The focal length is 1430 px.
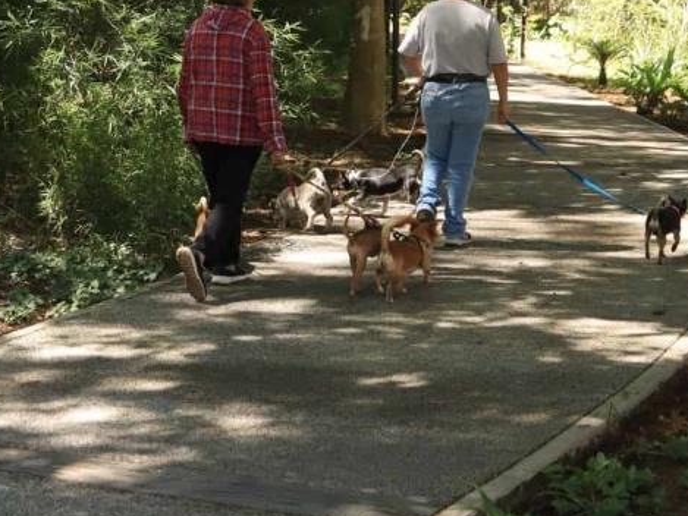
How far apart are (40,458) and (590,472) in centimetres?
201

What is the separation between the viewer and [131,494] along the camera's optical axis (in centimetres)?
493

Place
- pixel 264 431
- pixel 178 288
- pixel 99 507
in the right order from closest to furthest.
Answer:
pixel 99 507 → pixel 264 431 → pixel 178 288

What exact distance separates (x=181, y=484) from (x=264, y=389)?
1.29 meters

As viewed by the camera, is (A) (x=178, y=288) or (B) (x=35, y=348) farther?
(A) (x=178, y=288)

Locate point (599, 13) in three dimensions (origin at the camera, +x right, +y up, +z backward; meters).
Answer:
(4.64, 4.45, -26.18)

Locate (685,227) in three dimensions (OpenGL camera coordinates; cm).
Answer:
(245, 22, -1041)

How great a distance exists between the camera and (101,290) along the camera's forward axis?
8265 mm

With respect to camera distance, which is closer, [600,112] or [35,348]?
[35,348]

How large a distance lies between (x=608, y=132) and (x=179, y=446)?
12071 mm

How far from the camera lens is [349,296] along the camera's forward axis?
319 inches

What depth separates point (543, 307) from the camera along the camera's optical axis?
790cm

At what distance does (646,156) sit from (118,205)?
7204 millimetres

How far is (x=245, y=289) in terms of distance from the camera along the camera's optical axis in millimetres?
8244

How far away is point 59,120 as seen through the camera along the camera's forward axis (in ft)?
30.5

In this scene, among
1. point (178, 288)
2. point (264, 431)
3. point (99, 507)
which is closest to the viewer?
point (99, 507)

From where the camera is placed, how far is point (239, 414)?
5.92m

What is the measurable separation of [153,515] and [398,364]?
2189 mm

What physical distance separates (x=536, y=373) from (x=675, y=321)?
1309 millimetres

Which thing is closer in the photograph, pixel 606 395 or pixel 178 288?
pixel 606 395

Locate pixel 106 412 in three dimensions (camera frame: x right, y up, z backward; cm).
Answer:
(-98, -64, -591)

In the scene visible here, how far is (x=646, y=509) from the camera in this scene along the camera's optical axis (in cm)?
510

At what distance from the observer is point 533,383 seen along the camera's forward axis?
6.41 m
